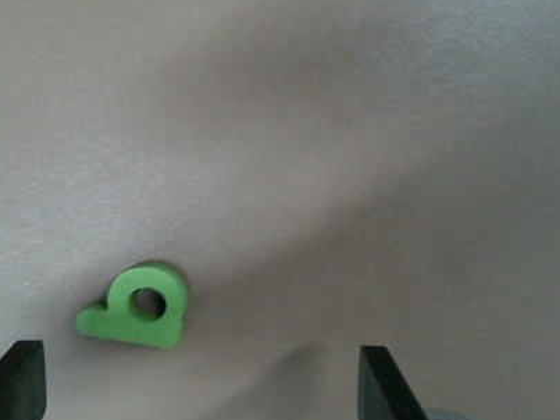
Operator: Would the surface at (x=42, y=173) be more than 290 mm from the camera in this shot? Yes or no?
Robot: No
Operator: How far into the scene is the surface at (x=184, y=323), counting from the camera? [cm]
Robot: 17.3 cm
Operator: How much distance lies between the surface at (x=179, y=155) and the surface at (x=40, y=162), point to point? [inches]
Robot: 1.8 in
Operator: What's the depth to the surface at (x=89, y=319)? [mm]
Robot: 165 mm
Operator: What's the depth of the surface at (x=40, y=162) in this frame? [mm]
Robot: 165 mm
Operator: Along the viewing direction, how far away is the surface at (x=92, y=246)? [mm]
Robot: 169 mm
